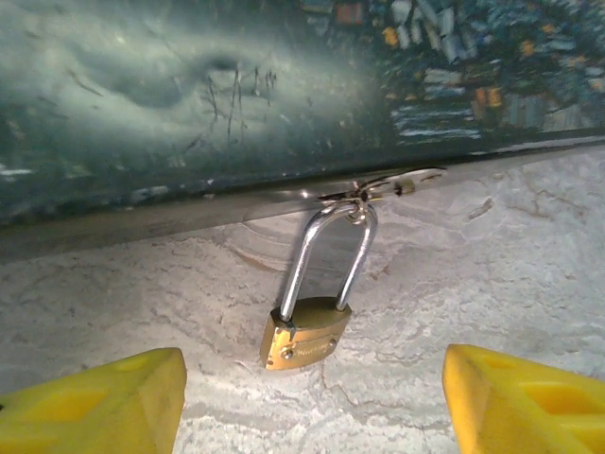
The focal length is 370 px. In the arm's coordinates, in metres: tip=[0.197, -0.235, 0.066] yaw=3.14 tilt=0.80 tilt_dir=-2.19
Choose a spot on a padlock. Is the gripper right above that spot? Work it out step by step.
Padlock: pixel (305, 328)
Spot straight below the gripper: (235, 340)
Error right in the picture ≈ 0.015 m
Error up in the picture ≈ 0.006 m
Picture right, in the arm's axes = (cos(yaw), sin(yaw)) = (cos(3.14), sin(3.14)) = (-1.000, 0.002)
Picture up, in the arm's axes = (-sin(yaw), cos(yaw)) = (-0.002, -1.000)
Move = error right * picture right + error up * picture up = 0.015 * (-1.000, 0.002) + 0.006 * (-0.002, -1.000) = (-0.015, -0.006) m
Goal = tip + move = (0.197, -0.235) + (-0.015, -0.006) = (0.182, -0.241) m
Length of the move = sqrt((-0.015)^2 + (-0.006)^2) = 0.016 m
Lined up (within 0.02 m)? 0.016 < 0.02, so yes
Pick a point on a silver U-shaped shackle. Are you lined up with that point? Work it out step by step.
Silver U-shaped shackle: pixel (331, 213)
Spot straight below the gripper: (235, 340)
Error right in the picture ≈ 0.008 m
Error up in the picture ≈ 0.040 m
Picture right, in the arm's axes = (cos(yaw), sin(yaw)) = (cos(3.14), sin(3.14)) = (-1.000, 0.002)
Picture up, in the arm's axes = (-sin(yaw), cos(yaw)) = (-0.002, -1.000)
Move = error right * picture right + error up * picture up = 0.008 * (-1.000, 0.002) + 0.040 * (-0.002, -1.000) = (-0.008, -0.040) m
Goal = tip + move = (0.197, -0.235) + (-0.008, -0.040) = (0.189, -0.275) m
Length of the move = sqrt((-0.008)^2 + (-0.040)^2) = 0.041 m
Lined up (within 0.02 m)? 0.041 >= 0.02, so no
